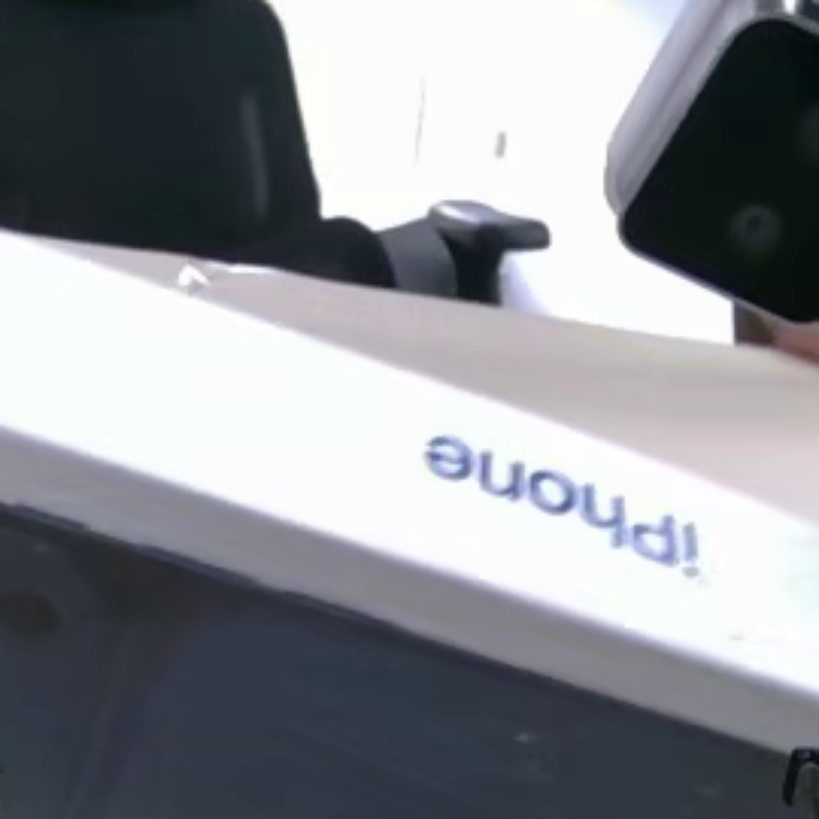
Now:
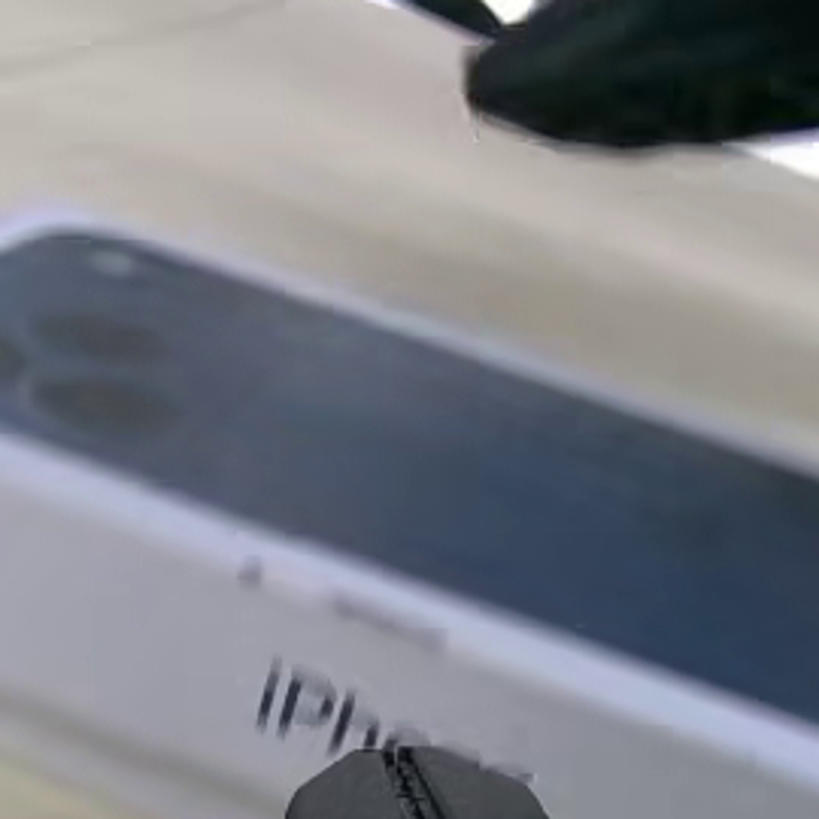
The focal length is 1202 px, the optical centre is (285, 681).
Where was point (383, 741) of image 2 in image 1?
hidden
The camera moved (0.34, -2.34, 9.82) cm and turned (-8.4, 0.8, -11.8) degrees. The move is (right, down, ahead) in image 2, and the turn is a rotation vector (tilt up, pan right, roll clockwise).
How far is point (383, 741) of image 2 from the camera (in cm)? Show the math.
Match in image 1: hidden, so can't triangulate
Depth: about 12.2 cm
